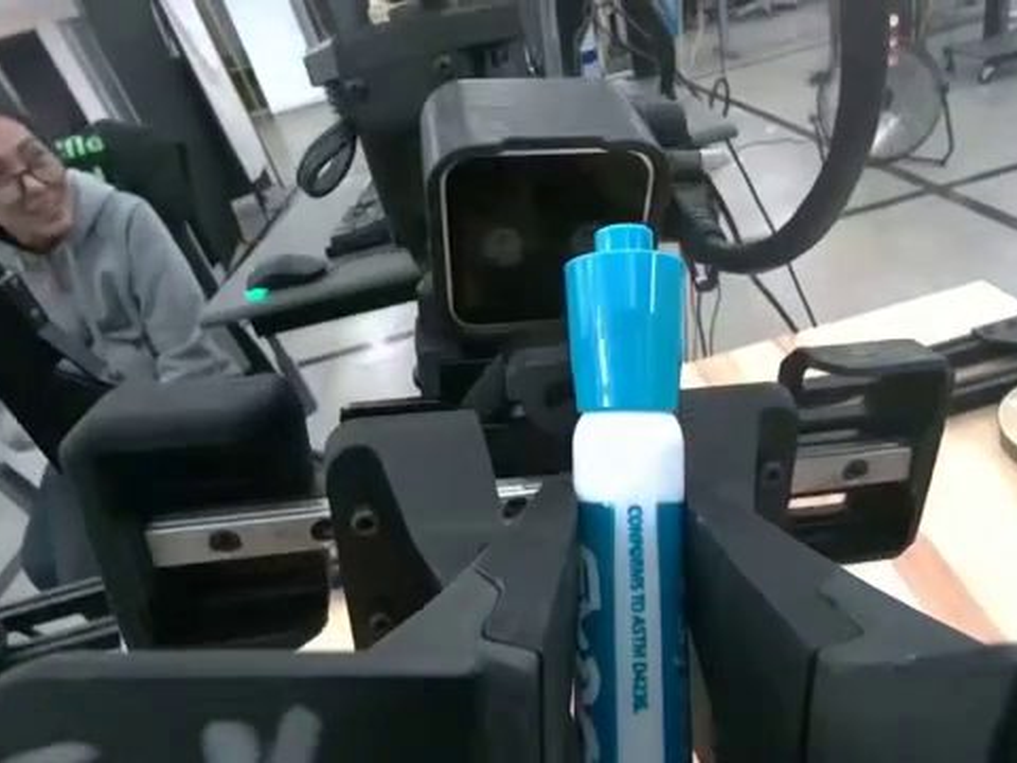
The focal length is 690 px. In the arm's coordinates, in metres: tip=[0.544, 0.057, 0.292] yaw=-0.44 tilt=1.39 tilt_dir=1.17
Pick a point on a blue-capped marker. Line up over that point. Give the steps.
Blue-capped marker: pixel (623, 282)
Spot straight below the gripper: (627, 502)
Error right in the image ≈ 0.005 m
Error up in the image ≈ 0.002 m
Image right, in the arm's axes = (cos(yaw), sin(yaw)) = (cos(-0.44), sin(-0.44)) = (0.905, -0.426)
Image up, in the arm's axes = (-sin(yaw), cos(yaw)) = (0.426, 0.905)
Move = error right × image right + error up × image up = 0.005 × (0.905, -0.426) + 0.002 × (0.426, 0.905) = (0.005, 0.000) m
New position = tip + move = (0.544, 0.057) + (0.005, 0.000) = (0.549, 0.057) m
Length of the move = √(0.005² + 0.000²) = 0.005 m
Lined up before moving (within 0.02 m)? 0.005 < 0.02, so yes
